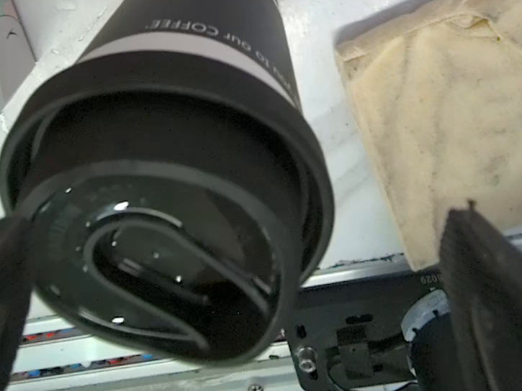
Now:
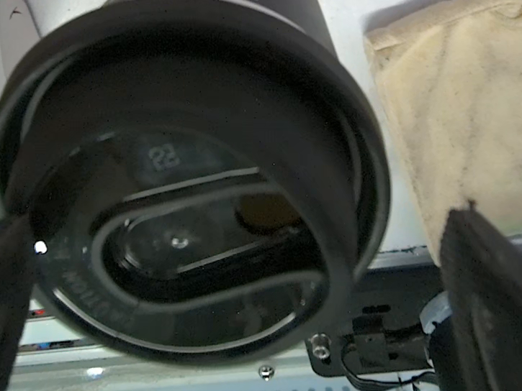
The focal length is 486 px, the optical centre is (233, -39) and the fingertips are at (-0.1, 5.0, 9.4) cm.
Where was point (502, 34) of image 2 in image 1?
[458, 44]
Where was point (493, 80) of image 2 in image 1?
[454, 87]
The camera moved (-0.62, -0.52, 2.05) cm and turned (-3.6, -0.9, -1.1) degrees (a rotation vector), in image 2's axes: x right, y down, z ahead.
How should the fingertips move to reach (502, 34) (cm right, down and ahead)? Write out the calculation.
Match in image 1: (458, 44)
Lens distortion: small
With the camera's turn undone = (458, 44) rotated by (3.6, 0.9, 1.1) degrees = (464, 18)
Disparity in x = 464 - 502 = -38 px
Pixels from centre = 464 - 233 = 231 px
Depth = (focal length * move right - pixels from centre * move ahead) / disparity = (486 * (-0.62) - 231 * 2.05) / (-38) = (-301.32 - 473.55) / (-38) = -774.87 / (-38) = 20.4 cm
Right of the camera: about 11.3 cm
Down from the camera: about 2.9 cm
Offset = (right, down, depth) - fingertips = (11.3, 2.9, 20.4) - (-0.1, 5.0, 9.4) = (11.4, -2.1, 11.0) cm
Would the fingertips close on that exact spot? no
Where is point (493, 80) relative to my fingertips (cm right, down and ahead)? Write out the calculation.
Match in image 1: (454, 87)
Lens distortion: small
With the camera's turn undone = (454, 87) rotated by (3.6, 0.9, 1.1) degrees = (458, 60)
Disparity in x = 458 - 493 = -35 px
Pixels from centre = 458 - 233 = 225 px
Depth = (focal length * move right - pixels from centre * move ahead) / disparity = (486 * (-0.62) - 225 * 2.05) / (-35) = (-301.32 - 461.25) / (-35) = -762.57 / (-35) = 21.8 cm
Right of the camera: about 11.7 cm
Down from the camera: about 5.0 cm
Offset = (right, down, depth) - fingertips = (11.7, 5.0, 21.8) - (-0.1, 5.0, 9.4) = (11.8, 0.0, 12.4) cm
Would the fingertips close on that exact spot? no
